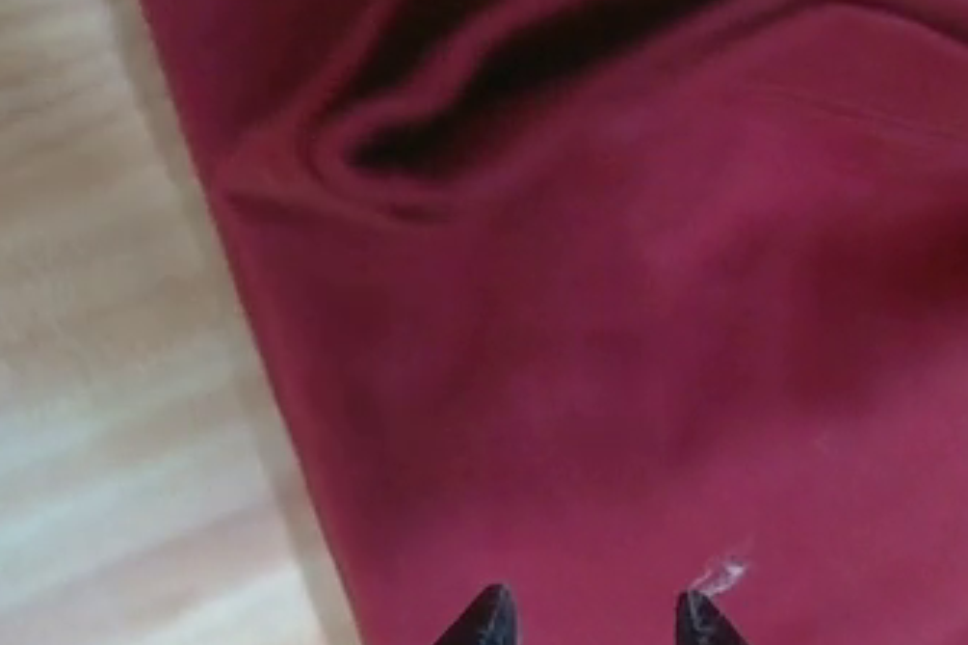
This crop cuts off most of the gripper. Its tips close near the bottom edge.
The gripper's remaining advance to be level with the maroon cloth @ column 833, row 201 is 6.6 cm.
